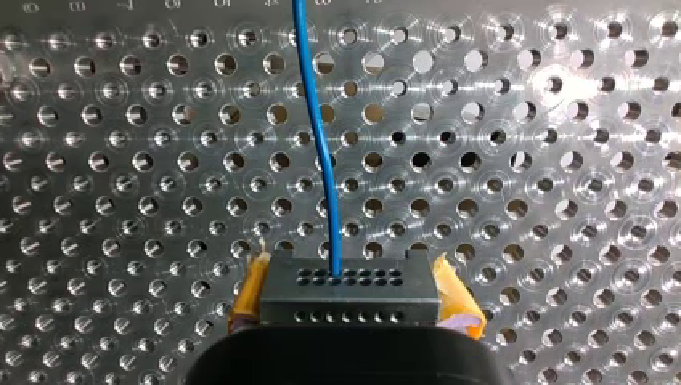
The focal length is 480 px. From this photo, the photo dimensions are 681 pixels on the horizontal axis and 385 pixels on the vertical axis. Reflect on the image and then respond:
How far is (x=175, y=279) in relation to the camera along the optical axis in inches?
8.88

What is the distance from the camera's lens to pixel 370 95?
0.197 meters

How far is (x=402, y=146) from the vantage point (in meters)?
0.201

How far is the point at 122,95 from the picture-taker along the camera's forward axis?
20.4cm

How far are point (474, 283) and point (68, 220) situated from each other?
18.6cm

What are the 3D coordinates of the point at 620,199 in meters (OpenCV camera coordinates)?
(0.115, -0.003, 0.200)

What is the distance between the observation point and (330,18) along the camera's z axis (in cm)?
19.0

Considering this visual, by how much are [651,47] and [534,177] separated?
6.4 centimetres

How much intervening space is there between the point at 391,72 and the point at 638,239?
125 mm

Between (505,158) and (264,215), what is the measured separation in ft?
0.346

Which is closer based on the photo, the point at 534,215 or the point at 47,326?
the point at 534,215

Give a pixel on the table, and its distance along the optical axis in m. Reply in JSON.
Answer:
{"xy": [522, 97], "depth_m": 0.192}

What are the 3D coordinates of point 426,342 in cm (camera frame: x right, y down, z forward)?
(1.4, 2.3, 8.1)

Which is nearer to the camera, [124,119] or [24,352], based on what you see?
[124,119]

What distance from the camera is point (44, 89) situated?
20.6 centimetres

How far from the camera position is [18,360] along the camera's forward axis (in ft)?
0.800

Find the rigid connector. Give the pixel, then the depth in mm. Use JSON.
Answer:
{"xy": [350, 294], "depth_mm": 107}

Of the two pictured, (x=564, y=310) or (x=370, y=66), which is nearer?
(x=370, y=66)

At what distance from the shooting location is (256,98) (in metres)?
0.200
